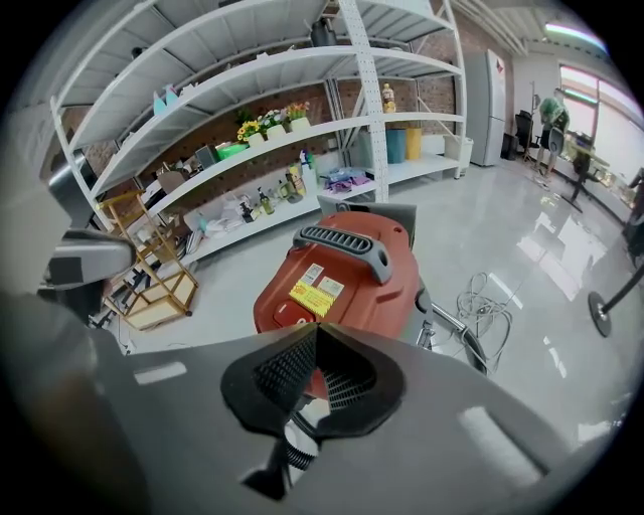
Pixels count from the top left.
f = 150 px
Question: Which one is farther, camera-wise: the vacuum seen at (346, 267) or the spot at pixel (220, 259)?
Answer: spot at pixel (220, 259)

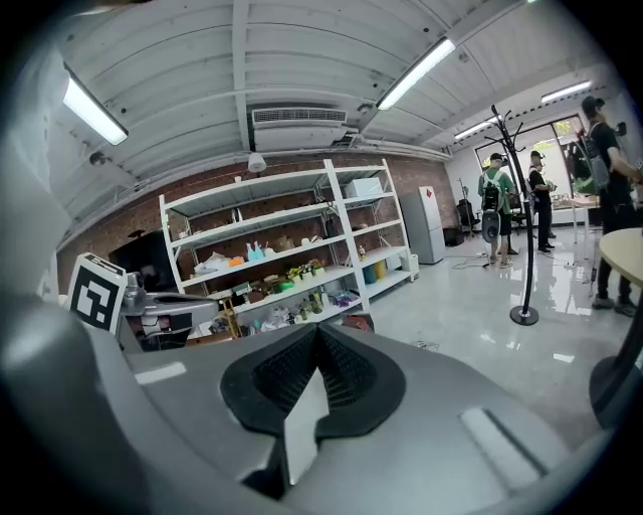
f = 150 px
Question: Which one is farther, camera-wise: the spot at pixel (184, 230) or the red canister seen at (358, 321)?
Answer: spot at pixel (184, 230)

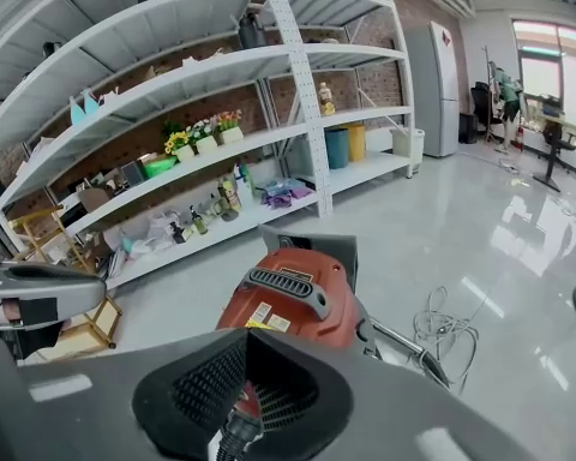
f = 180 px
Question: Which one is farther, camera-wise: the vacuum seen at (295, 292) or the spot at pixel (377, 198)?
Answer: spot at pixel (377, 198)

